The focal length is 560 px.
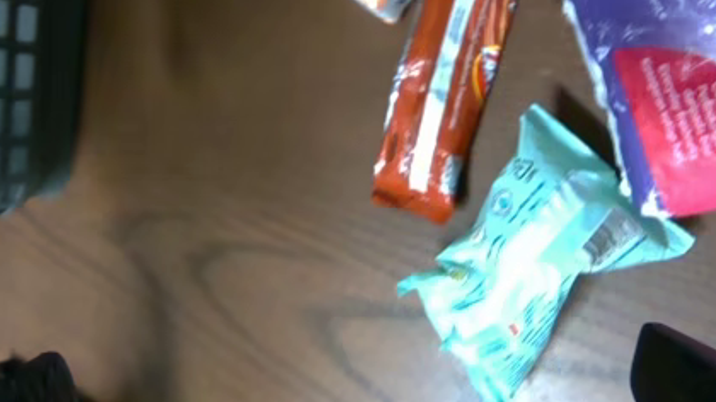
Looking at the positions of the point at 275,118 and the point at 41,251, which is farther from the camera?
the point at 41,251

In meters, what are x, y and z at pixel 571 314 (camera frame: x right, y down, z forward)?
(0.102, 0.054, 0.269)

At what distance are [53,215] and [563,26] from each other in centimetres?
44.9

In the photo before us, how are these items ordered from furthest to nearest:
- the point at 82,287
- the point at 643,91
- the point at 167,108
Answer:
1. the point at 82,287
2. the point at 167,108
3. the point at 643,91

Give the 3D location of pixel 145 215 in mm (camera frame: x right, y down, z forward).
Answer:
(-165, 11, 424)

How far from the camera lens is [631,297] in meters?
0.26

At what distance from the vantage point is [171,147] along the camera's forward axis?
1.330 ft

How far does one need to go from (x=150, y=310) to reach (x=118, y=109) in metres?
0.16

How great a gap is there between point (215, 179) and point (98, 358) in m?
0.21

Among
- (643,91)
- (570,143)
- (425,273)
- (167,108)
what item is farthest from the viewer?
(167,108)

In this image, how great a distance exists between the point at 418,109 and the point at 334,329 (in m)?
0.15

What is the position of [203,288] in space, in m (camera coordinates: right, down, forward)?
(-0.111, 0.063, 0.396)

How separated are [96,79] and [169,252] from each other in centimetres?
16.4

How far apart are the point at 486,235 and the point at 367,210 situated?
9.3 cm

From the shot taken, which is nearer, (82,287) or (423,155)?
(423,155)

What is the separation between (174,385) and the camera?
418 mm

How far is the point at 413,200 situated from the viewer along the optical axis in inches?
11.42

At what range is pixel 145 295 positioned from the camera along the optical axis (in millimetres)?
431

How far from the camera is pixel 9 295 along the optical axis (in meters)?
0.54

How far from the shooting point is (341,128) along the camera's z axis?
329mm

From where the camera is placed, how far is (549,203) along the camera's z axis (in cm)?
22.9

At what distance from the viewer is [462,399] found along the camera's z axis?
0.30 meters
